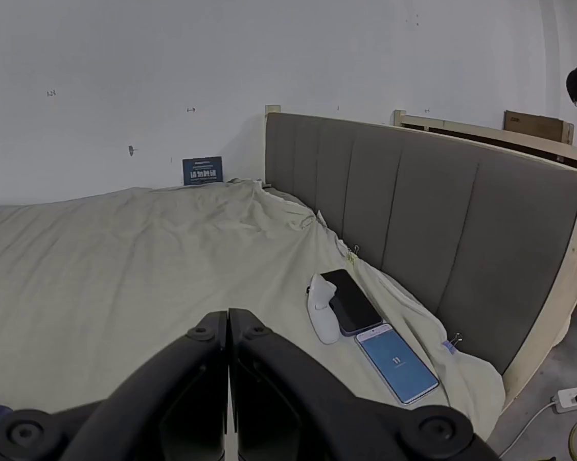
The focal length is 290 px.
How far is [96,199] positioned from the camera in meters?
0.964

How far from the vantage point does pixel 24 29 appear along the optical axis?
62.6 cm

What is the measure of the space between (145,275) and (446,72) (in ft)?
6.787

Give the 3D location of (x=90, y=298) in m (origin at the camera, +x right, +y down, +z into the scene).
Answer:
(-0.378, 0.148, 0.472)

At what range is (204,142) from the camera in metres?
1.174

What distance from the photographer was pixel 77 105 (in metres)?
0.878

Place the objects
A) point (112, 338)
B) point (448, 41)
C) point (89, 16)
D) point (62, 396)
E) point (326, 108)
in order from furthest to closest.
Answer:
1. point (448, 41)
2. point (326, 108)
3. point (89, 16)
4. point (112, 338)
5. point (62, 396)

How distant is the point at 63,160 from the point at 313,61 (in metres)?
1.231

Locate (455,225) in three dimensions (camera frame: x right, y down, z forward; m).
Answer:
(0.259, 0.000, 0.409)

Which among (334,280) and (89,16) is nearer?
(334,280)

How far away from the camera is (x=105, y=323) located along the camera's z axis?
0.425m

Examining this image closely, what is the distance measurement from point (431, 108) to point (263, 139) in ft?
3.832

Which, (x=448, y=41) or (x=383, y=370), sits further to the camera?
(x=448, y=41)

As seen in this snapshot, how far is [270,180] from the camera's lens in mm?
1164

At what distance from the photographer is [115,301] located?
478mm

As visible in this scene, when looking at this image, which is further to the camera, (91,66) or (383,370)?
(91,66)

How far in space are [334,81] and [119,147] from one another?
1.062 meters

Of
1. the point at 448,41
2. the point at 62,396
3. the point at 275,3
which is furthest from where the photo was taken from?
the point at 448,41

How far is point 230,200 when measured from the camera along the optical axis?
0.987 metres

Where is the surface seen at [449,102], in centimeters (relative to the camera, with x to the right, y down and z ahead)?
(114.9, -81.7, 170.3)

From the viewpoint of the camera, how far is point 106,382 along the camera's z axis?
12.95 inches

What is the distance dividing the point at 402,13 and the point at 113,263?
187.3cm

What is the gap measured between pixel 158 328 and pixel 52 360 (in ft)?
0.622
